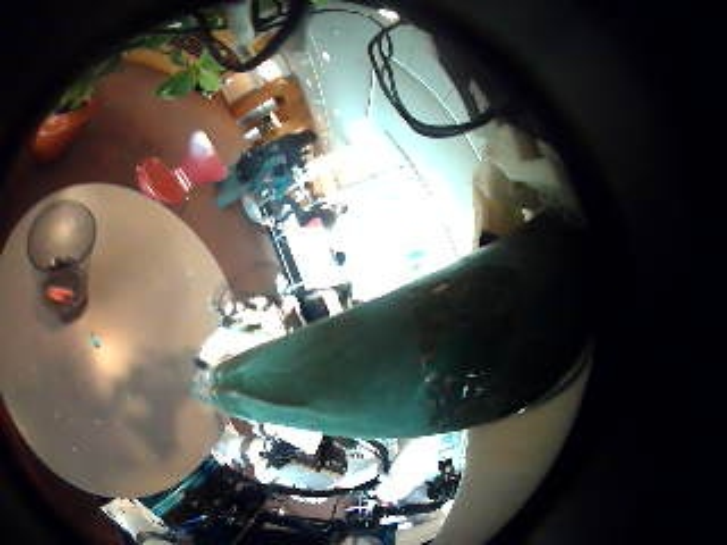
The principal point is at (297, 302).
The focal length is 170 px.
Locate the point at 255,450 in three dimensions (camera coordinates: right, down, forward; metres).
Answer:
(-0.118, 0.450, 0.402)

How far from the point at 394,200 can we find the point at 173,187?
3.86m

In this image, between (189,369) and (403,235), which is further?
(403,235)

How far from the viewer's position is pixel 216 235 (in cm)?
185.7

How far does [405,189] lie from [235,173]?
3.27m

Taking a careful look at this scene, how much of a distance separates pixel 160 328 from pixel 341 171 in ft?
16.80

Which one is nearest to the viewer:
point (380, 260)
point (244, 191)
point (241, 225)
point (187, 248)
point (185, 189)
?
point (187, 248)

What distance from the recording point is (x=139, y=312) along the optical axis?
0.35 meters

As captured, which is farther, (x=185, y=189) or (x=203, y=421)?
(x=185, y=189)

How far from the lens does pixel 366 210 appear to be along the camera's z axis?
317.3 cm

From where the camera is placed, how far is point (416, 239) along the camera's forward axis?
10.416 ft

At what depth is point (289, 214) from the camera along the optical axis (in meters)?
2.84

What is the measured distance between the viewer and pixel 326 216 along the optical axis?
2539 mm

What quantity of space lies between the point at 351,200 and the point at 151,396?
4014 millimetres

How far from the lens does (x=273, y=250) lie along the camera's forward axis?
3252 mm

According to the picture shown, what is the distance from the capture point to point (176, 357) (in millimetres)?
413

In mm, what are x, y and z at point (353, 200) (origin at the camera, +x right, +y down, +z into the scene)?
(1240, -2150, 3142)

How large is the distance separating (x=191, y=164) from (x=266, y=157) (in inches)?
47.56

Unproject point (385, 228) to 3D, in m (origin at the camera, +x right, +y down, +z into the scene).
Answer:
(1.986, -1.635, 3.269)

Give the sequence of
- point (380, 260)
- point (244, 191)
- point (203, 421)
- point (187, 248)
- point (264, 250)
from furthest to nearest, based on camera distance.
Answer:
point (380, 260) → point (264, 250) → point (244, 191) → point (187, 248) → point (203, 421)

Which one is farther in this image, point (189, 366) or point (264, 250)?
point (264, 250)

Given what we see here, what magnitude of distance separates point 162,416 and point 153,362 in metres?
0.14

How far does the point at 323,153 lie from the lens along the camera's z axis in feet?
11.77
